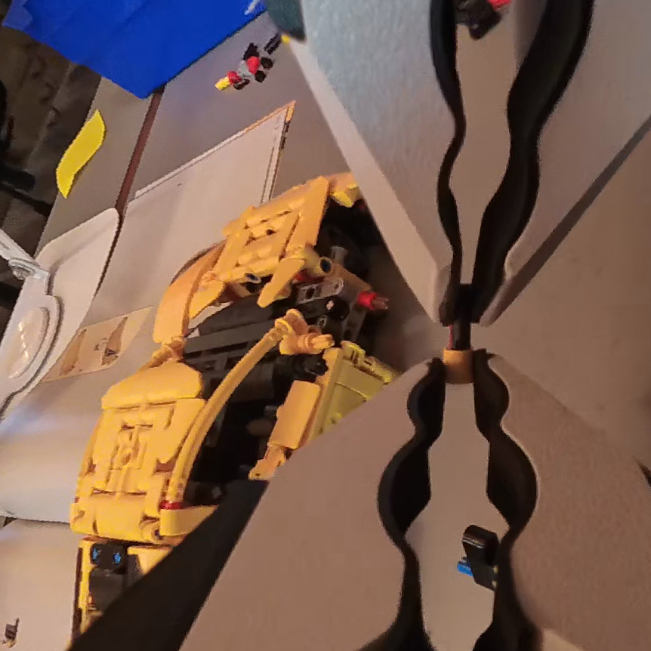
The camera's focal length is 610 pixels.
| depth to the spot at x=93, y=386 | 40.0 centimeters |
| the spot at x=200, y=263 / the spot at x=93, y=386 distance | 13.4 centimeters |
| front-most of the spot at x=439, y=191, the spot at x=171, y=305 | The spot at x=439, y=191 |
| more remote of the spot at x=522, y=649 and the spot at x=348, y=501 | The spot at x=348, y=501 |
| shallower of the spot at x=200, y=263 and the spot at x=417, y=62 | The spot at x=417, y=62 |
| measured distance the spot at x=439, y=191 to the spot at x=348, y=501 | 5.6 centimeters |
